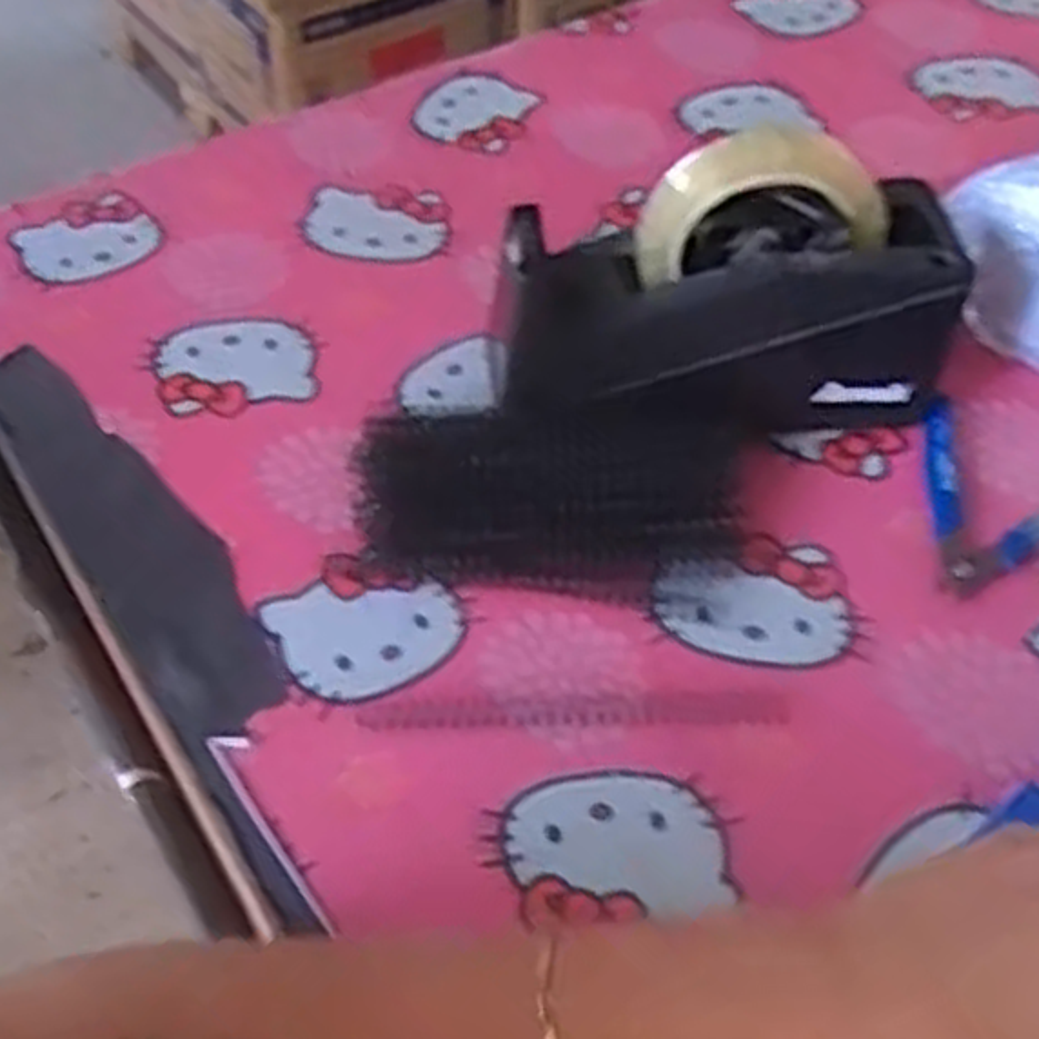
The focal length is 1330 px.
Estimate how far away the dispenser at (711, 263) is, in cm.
59.4
